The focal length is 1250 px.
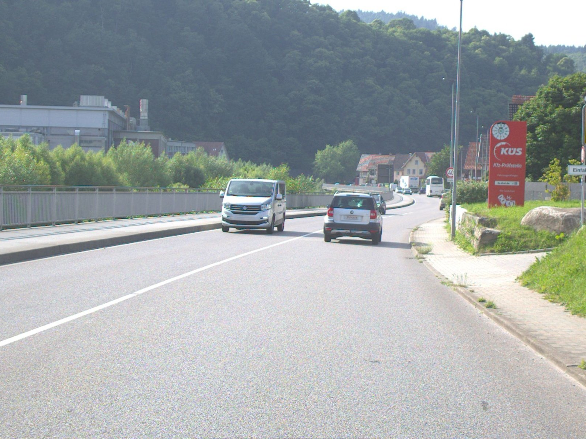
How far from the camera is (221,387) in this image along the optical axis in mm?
9318

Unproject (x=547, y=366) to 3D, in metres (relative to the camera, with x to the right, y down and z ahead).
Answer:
(2.26, 1.30, 11.20)

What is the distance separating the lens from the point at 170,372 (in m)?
9.94

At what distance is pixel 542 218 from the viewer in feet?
106

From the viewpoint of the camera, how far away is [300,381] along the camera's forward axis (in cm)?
972

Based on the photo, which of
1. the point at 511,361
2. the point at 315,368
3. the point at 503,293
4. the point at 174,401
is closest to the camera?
the point at 174,401

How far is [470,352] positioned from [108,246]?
17481 millimetres

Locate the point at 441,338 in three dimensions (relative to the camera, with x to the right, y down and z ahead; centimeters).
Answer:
(155, 124, 1316)

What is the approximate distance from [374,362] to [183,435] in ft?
12.4

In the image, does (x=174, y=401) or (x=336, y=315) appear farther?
(x=336, y=315)

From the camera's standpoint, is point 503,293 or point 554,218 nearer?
point 503,293

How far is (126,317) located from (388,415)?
6.18 m

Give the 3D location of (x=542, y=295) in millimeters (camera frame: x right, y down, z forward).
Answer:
(3654, 1099, 18438)

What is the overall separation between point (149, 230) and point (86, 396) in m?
27.2

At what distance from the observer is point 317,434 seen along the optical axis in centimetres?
767

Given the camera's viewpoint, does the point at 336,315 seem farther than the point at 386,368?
Yes

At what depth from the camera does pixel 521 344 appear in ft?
42.3

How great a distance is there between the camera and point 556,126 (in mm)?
70996

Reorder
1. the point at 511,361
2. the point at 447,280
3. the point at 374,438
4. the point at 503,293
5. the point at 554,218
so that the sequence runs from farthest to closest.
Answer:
the point at 554,218 → the point at 447,280 → the point at 503,293 → the point at 511,361 → the point at 374,438

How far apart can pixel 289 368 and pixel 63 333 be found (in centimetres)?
286

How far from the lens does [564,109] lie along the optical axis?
233 feet

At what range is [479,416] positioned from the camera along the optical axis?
28.0 feet

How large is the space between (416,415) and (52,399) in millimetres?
2480
